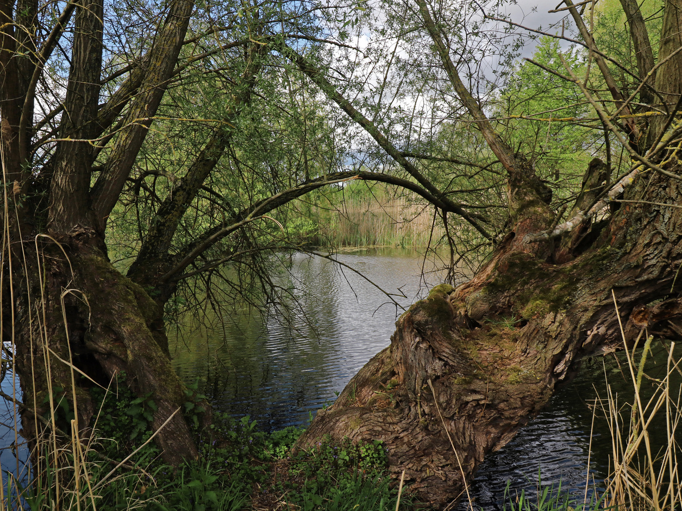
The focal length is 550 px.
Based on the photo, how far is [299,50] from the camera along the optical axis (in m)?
4.30

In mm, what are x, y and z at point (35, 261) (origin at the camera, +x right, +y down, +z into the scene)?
(-2015, 39, 3523)

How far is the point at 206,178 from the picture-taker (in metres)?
5.10

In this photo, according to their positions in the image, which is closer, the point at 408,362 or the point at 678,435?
the point at 408,362

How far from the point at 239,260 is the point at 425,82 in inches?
95.0

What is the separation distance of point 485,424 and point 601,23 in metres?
4.56

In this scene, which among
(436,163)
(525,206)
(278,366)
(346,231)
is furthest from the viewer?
(346,231)

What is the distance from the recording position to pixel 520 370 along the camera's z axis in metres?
3.68

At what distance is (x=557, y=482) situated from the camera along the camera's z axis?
4303 mm

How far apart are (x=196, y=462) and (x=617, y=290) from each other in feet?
9.25

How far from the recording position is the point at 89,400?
335 cm

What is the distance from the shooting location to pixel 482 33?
16.1 feet

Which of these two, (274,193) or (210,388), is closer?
(274,193)

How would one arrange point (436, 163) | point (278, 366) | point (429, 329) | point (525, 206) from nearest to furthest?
point (429, 329) → point (525, 206) → point (436, 163) → point (278, 366)

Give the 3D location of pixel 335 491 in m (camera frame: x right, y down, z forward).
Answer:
(-0.04, 1.37, 3.19)

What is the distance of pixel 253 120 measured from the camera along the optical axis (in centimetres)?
386

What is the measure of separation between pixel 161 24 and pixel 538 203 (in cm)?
313

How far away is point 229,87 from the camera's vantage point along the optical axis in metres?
4.23

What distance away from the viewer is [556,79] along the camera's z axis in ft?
23.1

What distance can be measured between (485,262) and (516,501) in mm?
2024

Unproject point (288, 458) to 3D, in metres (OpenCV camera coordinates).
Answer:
(-0.36, 1.38, 3.73)

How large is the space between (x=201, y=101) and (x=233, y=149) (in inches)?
45.5
